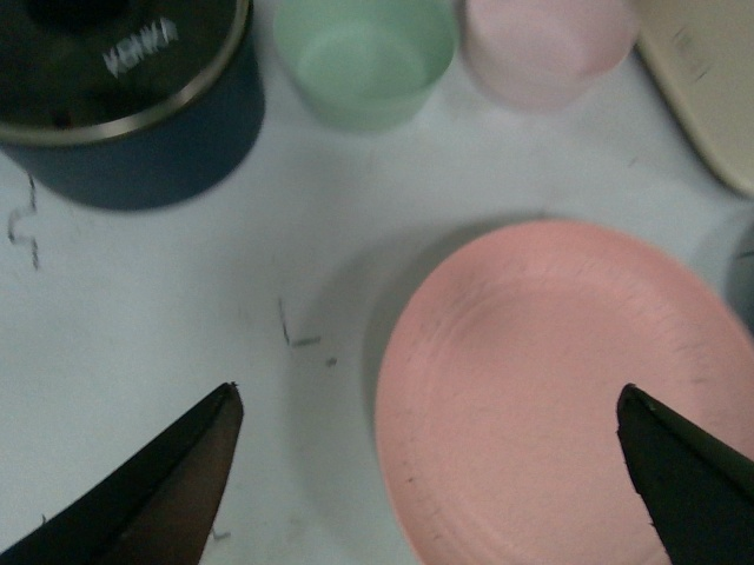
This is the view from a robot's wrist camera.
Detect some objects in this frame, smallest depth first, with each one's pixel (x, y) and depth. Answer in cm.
pink plate: [502, 378], 26.9 cm
green cup: [366, 65], 33.6 cm
pink cup: [530, 54], 34.7 cm

